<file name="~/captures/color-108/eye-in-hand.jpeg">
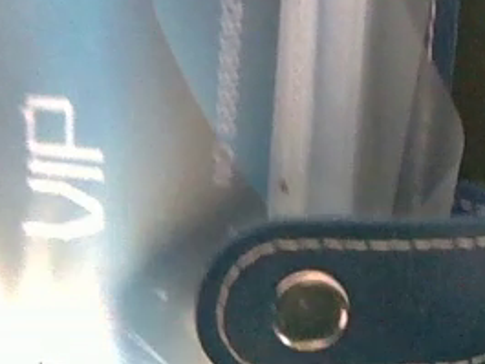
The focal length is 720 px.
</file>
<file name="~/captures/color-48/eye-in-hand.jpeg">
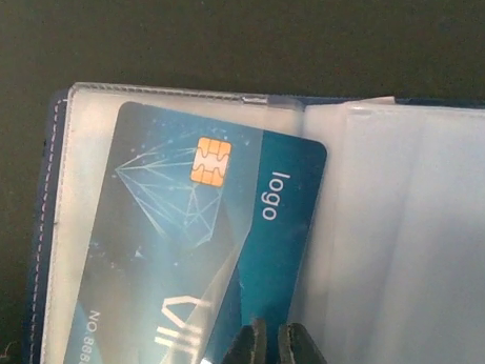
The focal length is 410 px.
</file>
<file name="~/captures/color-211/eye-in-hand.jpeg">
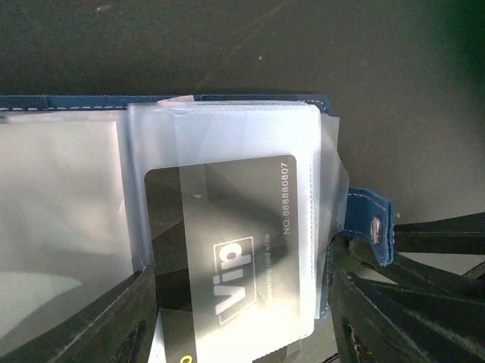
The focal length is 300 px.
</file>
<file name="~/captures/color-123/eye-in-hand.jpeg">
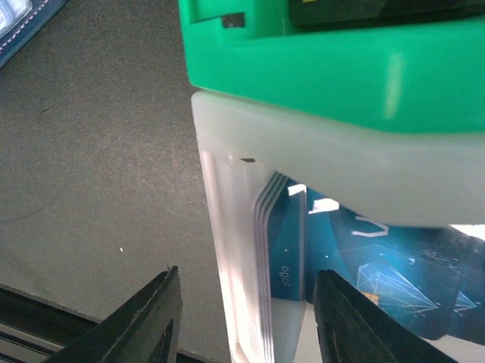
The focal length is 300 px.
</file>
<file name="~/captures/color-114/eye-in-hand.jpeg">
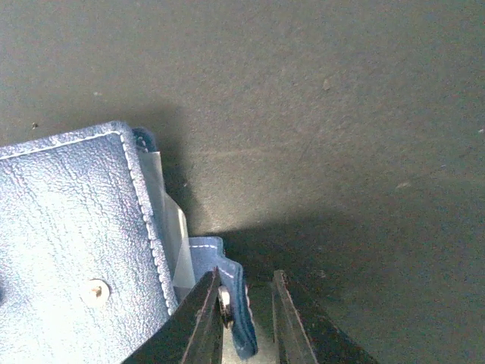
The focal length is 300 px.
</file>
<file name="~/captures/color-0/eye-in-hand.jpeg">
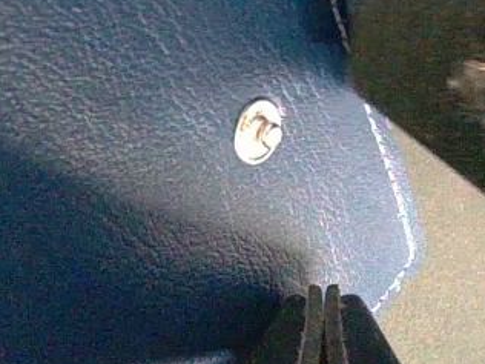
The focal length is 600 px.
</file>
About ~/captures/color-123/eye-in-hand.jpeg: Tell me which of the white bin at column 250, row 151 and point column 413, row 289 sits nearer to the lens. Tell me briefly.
The nearer one is the white bin at column 250, row 151.
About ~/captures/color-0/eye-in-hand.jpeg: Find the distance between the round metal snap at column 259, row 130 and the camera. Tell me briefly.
I'd estimate 87 millimetres.
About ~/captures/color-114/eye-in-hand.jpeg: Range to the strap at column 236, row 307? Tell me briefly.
Roughly 90 millimetres.
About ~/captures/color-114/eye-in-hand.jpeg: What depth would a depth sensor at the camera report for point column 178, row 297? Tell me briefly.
Looks like 101 millimetres.
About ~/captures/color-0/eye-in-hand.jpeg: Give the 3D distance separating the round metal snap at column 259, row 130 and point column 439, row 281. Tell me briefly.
Close to 84 millimetres.
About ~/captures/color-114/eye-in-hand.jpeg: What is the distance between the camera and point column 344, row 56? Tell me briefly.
Estimated at 94 millimetres.
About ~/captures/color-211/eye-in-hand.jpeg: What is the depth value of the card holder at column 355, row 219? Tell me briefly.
It's roughly 129 millimetres from the lens.
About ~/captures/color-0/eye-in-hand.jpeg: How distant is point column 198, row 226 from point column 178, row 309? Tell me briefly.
Just about 12 millimetres.
